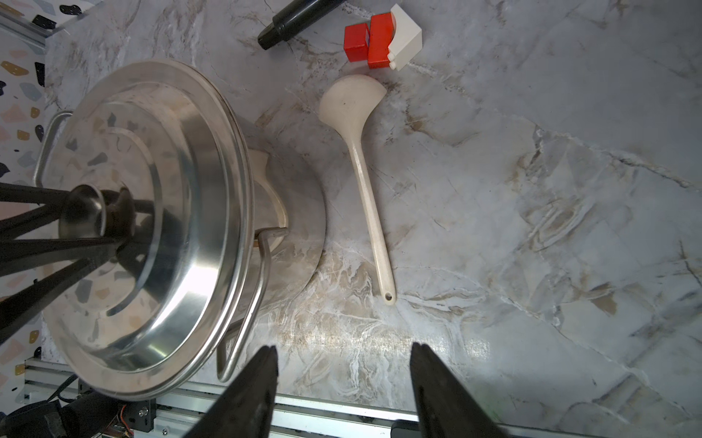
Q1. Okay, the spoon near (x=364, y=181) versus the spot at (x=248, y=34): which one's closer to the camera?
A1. That's the spoon near (x=364, y=181).

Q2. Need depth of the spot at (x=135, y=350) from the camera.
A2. The camera is 18.8 centimeters from the spot at (x=135, y=350).

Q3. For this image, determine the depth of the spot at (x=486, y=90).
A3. The camera is 28.5 centimeters from the spot at (x=486, y=90).

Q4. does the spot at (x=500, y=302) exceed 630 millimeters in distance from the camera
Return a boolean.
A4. false

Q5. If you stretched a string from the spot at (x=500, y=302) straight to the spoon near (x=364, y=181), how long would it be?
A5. I get 20.1 centimeters.

